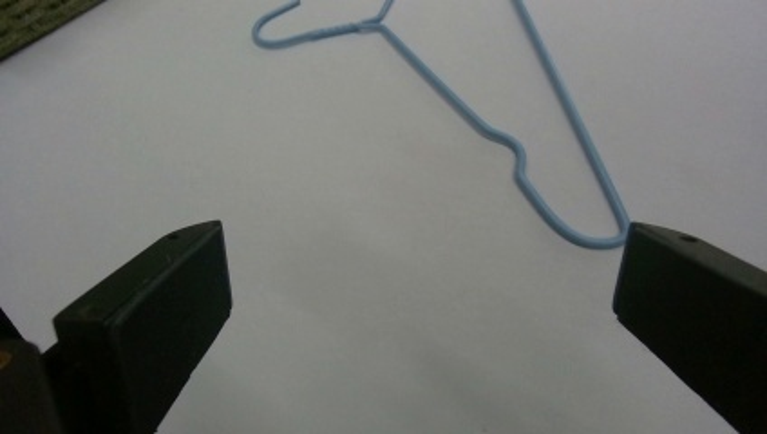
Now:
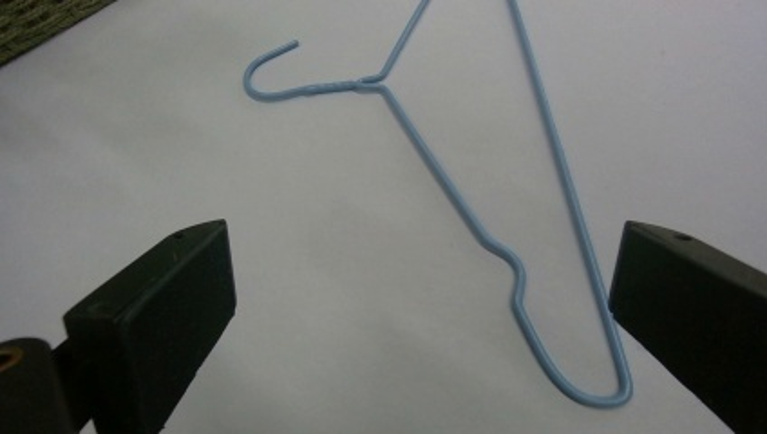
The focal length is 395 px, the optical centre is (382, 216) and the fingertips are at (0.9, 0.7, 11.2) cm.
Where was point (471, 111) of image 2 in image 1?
[464, 36]
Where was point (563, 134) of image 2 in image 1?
[549, 44]
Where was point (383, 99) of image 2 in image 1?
[383, 36]
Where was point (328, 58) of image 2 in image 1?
[329, 9]
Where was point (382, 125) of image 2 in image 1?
[383, 55]
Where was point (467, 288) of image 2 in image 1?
[473, 170]
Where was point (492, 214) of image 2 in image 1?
[490, 111]
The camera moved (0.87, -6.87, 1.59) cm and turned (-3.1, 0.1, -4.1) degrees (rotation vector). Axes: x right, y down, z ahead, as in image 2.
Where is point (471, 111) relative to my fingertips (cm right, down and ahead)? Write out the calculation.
Same point in image 1: (464, 36)
Lens distortion: small
Corrected for the turn = (464, 36) rotated by (3.1, -0.1, 4.1) degrees = (479, 16)
Shift in y = 16 - 111 = -95 px
Pixels from centre = 16 - 216 = -200 px
Depth = (focal length * move down - pixels from centre * move ahead) / shift = (395 * (-6.87) - (-200) * 1.59) / (-95) = (-2713.65 - (-318)) / (-95) = -2395.65 / (-95) = 25.2 cm
Right of the camera = (x - centre x) * depth / focal length = (471 - 382) * 25.2 / 395 = 5.7 cm
Down from the camera = (y - centre y) * depth / focal length = (111 - 216) * 25.2 / 395 = -6.7 cm
From the fingertips = (right, down, depth) - fingertips = (5.7, -6.7, 25.2) - (0.9, 0.7, 11.2) = (4.8, -7.4, 14.0) cm
Between the fingers? no
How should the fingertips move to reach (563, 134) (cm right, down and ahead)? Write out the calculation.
Same point in image 1: (549, 44)
Lens distortion: small
Corrected for the turn = (549, 44) rotated by (3.1, -0.1, 4.1) degrees = (565, 31)
Shift in y = 31 - 134 = -103 px
Pixels from centre = 31 - 216 = -185 px
Depth = (focal length * move down - pixels from centre * move ahead) / shift = (395 * (-6.87) - (-185) * 1.59) / (-103) = (-2713.65 - (-294.15)) / (-103) = -2419.5 / (-103) = 23.5 cm
Right of the camera = (x - centre x) * depth / focal length = (563 - 382) * 23.5 / 395 = 10.8 cm
Down from the camera = (y - centre y) * depth / focal length = (134 - 216) * 23.5 / 395 = -4.9 cm
From the fingertips = (right, down, depth) - fingertips = (10.8, -4.9, 23.5) - (0.9, 0.7, 11.2) = (9.9, -5.6, 12.3) cm
Between the fingers? no
